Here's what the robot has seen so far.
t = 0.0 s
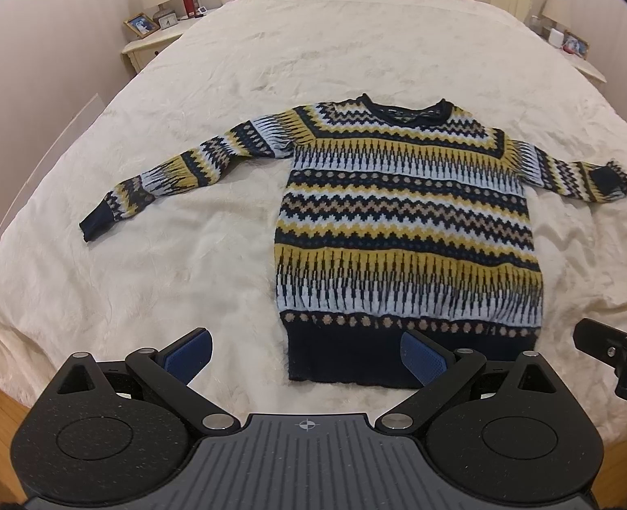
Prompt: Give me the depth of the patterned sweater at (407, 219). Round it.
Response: 38 centimetres

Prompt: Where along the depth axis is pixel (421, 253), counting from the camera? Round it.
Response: 36 centimetres

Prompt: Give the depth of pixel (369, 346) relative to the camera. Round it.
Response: 31 centimetres

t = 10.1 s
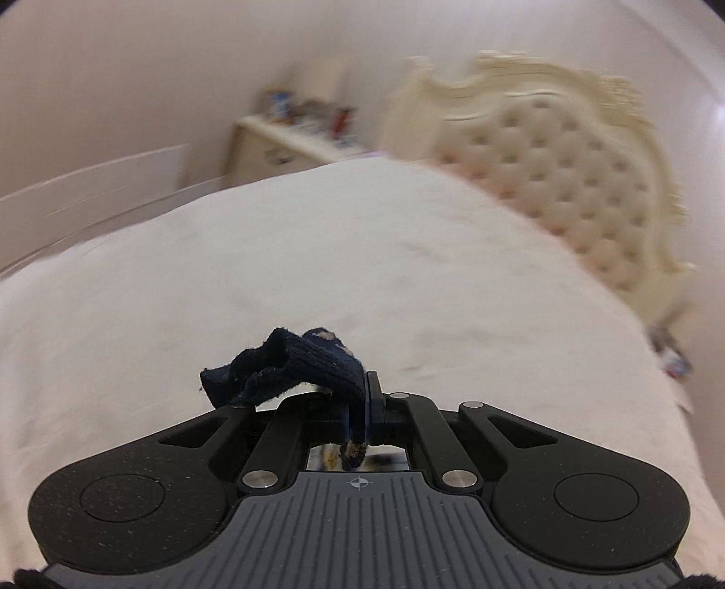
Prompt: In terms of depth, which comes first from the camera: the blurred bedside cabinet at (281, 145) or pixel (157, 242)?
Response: Pixel (157, 242)

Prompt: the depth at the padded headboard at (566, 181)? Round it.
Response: 116 centimetres

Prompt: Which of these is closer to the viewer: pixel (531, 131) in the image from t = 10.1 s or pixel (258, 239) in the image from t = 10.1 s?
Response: Pixel (258, 239) in the image from t = 10.1 s

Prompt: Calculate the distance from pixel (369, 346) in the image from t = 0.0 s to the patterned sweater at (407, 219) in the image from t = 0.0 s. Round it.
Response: 17 centimetres

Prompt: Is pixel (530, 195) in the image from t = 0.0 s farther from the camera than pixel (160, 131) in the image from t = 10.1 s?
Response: No

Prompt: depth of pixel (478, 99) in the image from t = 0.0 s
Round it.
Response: 56 centimetres

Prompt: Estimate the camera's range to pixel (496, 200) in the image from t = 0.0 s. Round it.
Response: 40 centimetres

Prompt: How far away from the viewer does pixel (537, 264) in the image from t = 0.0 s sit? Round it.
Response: 35 centimetres

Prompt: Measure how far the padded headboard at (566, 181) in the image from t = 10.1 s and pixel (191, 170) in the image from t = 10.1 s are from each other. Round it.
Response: 155 centimetres

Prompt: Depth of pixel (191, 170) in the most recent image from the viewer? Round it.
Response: 118 centimetres

